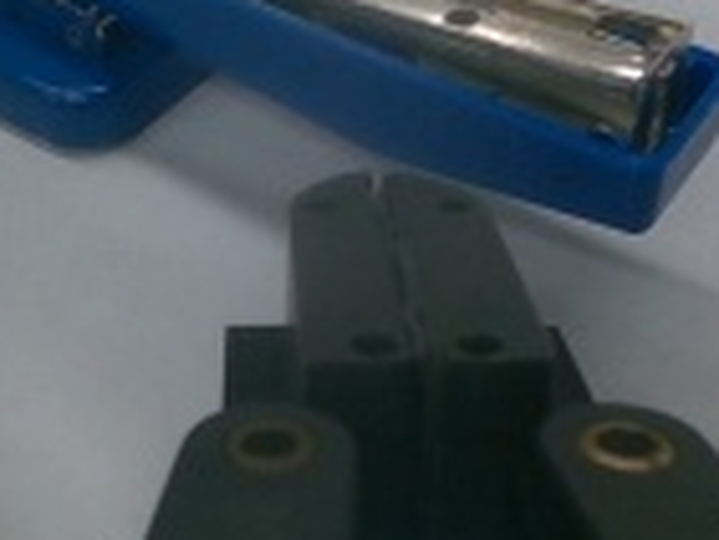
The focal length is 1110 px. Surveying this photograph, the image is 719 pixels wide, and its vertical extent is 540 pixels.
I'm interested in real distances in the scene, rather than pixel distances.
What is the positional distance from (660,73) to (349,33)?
0.04m

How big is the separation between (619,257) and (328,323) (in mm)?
92

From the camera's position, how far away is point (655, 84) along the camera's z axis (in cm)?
12.8

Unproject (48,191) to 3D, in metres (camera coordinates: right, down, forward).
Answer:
(-0.049, -0.012, 0.170)

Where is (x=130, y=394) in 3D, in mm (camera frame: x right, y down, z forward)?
(-30, 16, 146)

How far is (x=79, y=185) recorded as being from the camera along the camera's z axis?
17.1 cm

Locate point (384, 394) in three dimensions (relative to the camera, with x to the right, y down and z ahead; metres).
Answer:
(0.002, 0.008, 0.075)

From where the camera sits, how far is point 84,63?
17.4 centimetres

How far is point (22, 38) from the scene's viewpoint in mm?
178

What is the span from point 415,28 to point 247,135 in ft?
0.15

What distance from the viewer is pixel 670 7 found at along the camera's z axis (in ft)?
0.66

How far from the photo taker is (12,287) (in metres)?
0.16

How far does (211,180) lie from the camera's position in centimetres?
17.2

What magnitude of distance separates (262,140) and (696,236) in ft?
0.22

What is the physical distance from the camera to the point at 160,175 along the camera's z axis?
0.17 meters

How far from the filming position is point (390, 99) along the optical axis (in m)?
0.14
